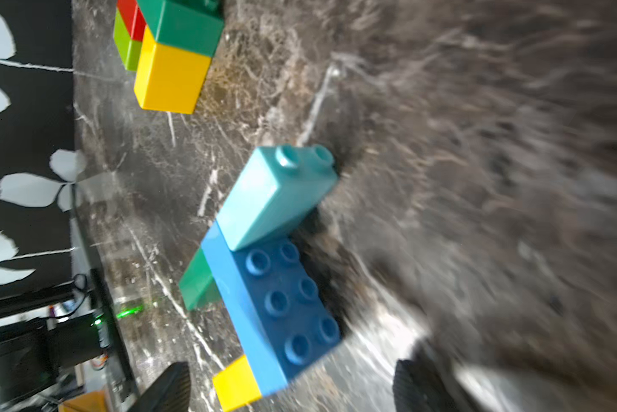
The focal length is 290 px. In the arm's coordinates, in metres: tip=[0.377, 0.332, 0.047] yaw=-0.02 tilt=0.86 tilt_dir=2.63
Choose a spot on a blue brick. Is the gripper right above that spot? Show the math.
Blue brick: pixel (286, 329)
Going straight down, the gripper lands at: (298, 368)
Gap right in the picture ≈ -0.008 m
Gap up in the picture ≈ 0.009 m
Picture right, in the arm's axes = (cos(yaw), sin(yaw)) = (cos(-0.02), sin(-0.02)) = (1.000, -0.020)
Picture up, in the arm's axes = (-sin(yaw), cos(yaw)) = (0.020, 1.000)
Move = gap right × picture right + gap up × picture up = -0.008 × (1.000, -0.020) + 0.009 × (0.020, 1.000) = (-0.008, 0.009) m
New position = tip + move = (0.377, 0.332) + (-0.008, 0.009) = (0.369, 0.341) m
Distance to move = √((-0.008)² + 0.009²) = 0.012 m
Lined up (within 0.02 m)? 0.012 < 0.02, so yes
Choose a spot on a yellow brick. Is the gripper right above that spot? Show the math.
Yellow brick: pixel (173, 70)
Going straight down, the gripper lands at: (298, 368)
Gap right in the picture ≈ -0.095 m
Gap up in the picture ≈ 0.114 m
Picture right, in the arm's axes = (cos(yaw), sin(yaw)) = (cos(-0.02), sin(-0.02)) = (1.000, -0.020)
Picture up, in the arm's axes = (-sin(yaw), cos(yaw)) = (0.020, 1.000)
Move = gap right × picture right + gap up × picture up = -0.095 × (1.000, -0.020) + 0.114 × (0.020, 1.000) = (-0.093, 0.116) m
New position = tip + move = (0.377, 0.332) + (-0.093, 0.116) = (0.284, 0.448) m
Distance to move = √((-0.093)² + 0.116²) = 0.149 m
Lined up (within 0.02 m)? 0.149 ≥ 0.02, so no
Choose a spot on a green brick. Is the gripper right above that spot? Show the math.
Green brick: pixel (178, 6)
Going straight down, the gripper lands at: (298, 368)
Gap right in the picture ≈ -0.073 m
Gap up in the picture ≈ 0.134 m
Picture right, in the arm's axes = (cos(yaw), sin(yaw)) = (cos(-0.02), sin(-0.02)) = (1.000, -0.020)
Picture up, in the arm's axes = (-sin(yaw), cos(yaw)) = (0.020, 1.000)
Move = gap right × picture right + gap up × picture up = -0.073 × (1.000, -0.020) + 0.134 × (0.020, 1.000) = (-0.070, 0.135) m
New position = tip + move = (0.377, 0.332) + (-0.070, 0.135) = (0.307, 0.467) m
Distance to move = √((-0.070)² + 0.135²) = 0.152 m
Lined up (within 0.02 m)? 0.152 ≥ 0.02, so no
